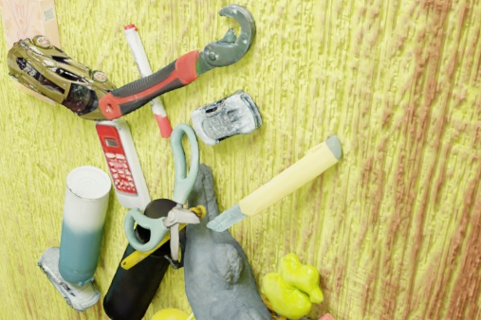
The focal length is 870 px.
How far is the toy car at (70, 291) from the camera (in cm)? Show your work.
Edges: (41, 253), (94, 305)
Actual size across the view ≈ 12.0 cm
Size in pixels = √((94 - 41)² + (305 - 253)²) = 74 px
Depth = focal length · actual size / size in pixels = 870 · 12.0 / 74 = 141.1 cm
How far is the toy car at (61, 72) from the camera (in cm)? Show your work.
Edges: (7, 58), (104, 118)
Actual size across the view ≈ 14.9 cm
Size in pixels = √((104 - 7)² + (118 - 58)²) = 114 px
Depth = focal length · actual size / size in pixels = 870 · 14.9 / 114 = 113.7 cm
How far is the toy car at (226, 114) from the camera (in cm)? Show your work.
Edges: (196, 133), (257, 107)
Actual size across the view ≈ 7.7 cm
Size in pixels = √((257 - 196)² + (133 - 107)²) = 66 px
Depth = focal length · actual size / size in pixels = 870 · 7.7 / 66 = 101.5 cm
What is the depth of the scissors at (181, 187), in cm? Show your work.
Edges: (195, 133), (123, 267)
Actual size across the view ≈ 19.0 cm
Size in pixels = √((195 - 123)² + (267 - 133)²) = 152 px
Depth = focal length · actual size / size in pixels = 870 · 19.0 / 152 = 108.8 cm
